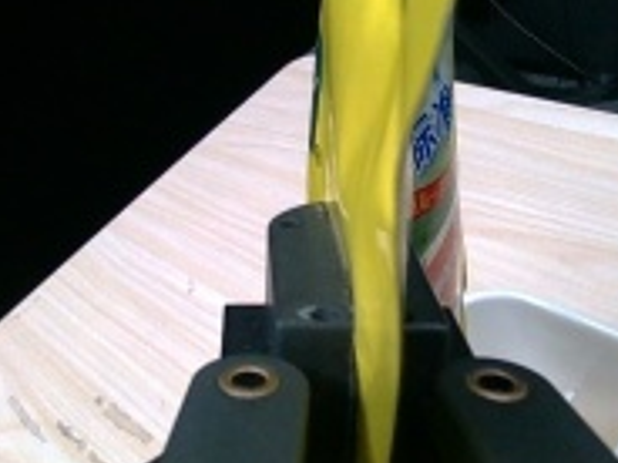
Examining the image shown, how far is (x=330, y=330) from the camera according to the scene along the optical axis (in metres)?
0.08

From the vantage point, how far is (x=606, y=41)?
4.429 feet

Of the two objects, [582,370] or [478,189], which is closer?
[582,370]

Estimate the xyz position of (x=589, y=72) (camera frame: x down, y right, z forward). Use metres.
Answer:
(-0.304, 0.528, 1.414)

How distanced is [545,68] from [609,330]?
131.8 cm

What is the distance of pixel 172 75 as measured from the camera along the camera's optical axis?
3.597ft

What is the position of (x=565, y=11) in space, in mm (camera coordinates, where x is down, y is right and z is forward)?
(-402, 466, 1353)

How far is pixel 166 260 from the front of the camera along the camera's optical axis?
46.8cm

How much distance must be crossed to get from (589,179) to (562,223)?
1.40 inches

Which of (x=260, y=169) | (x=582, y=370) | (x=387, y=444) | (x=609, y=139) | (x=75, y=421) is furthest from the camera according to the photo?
(x=260, y=169)

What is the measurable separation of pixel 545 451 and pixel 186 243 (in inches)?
16.64

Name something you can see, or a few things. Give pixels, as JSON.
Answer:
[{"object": "yellow pouch", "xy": [384, 58]}]

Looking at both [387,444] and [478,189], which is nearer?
[387,444]

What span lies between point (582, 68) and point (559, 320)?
1.29 m

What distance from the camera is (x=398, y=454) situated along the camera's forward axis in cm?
8.1

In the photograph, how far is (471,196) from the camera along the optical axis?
43.3cm

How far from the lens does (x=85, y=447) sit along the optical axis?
383 mm

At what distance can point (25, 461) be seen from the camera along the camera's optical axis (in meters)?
0.39
